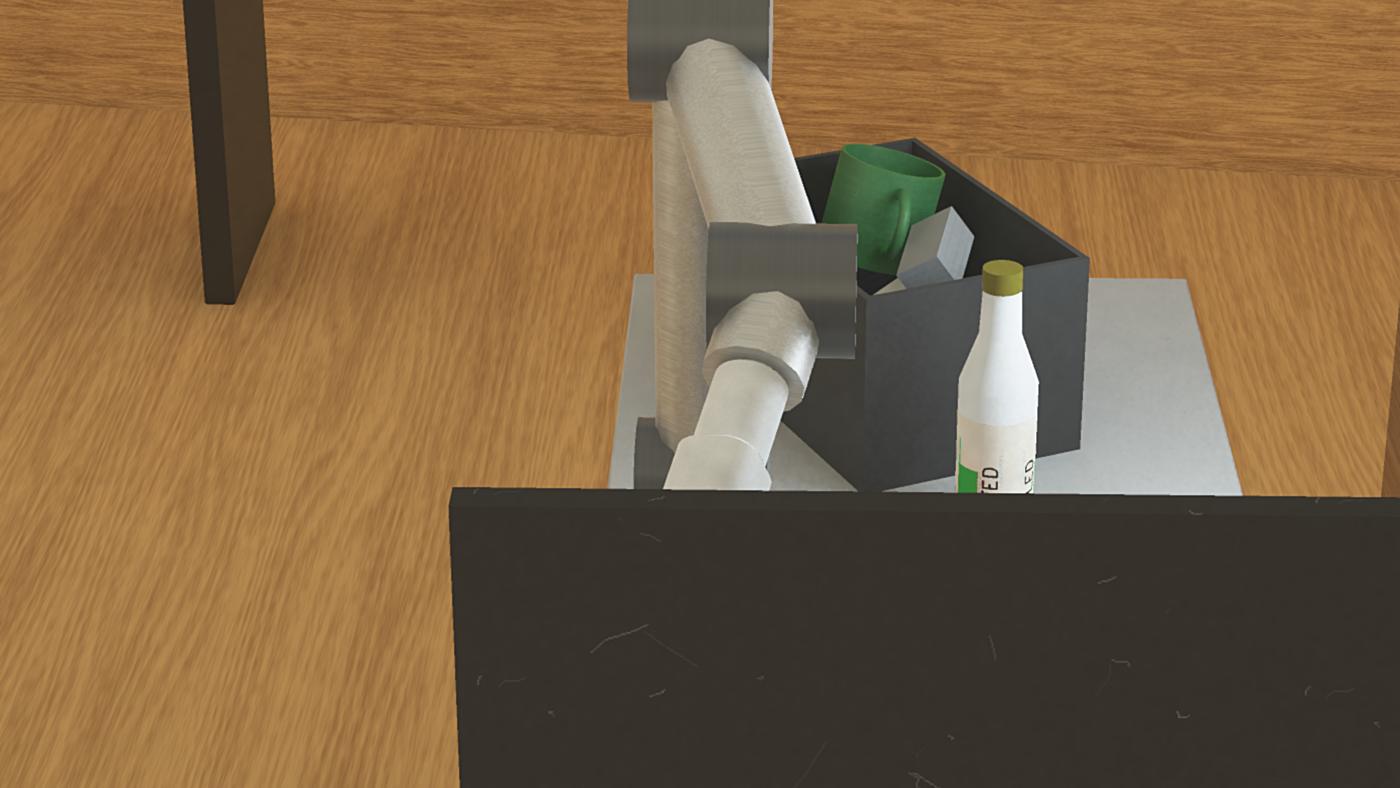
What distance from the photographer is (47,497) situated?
4.478 m

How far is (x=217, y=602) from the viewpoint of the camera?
4207 mm

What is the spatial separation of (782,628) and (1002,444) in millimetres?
951

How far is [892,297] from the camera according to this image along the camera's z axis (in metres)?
2.556

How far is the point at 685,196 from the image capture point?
2097 mm

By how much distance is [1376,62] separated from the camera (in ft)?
17.874

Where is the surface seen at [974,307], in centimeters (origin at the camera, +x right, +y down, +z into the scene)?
(21.7, -6.8, 259.2)

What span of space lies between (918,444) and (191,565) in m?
1.885

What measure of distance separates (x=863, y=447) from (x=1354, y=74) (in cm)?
307.4

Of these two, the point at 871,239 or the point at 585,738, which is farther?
the point at 871,239

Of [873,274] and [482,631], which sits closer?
[482,631]

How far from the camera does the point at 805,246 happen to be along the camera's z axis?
1.945 metres

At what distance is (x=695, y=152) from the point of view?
2016 mm

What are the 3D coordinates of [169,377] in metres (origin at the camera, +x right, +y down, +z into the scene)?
(-0.781, -0.024, 4.831)

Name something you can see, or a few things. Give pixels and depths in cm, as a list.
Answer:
- mug (882, 200): 271.3 cm

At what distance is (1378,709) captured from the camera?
1554 millimetres

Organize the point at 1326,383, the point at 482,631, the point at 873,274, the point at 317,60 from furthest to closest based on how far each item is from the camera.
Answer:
the point at 317,60 > the point at 1326,383 > the point at 873,274 > the point at 482,631

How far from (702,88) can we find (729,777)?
1.901 feet
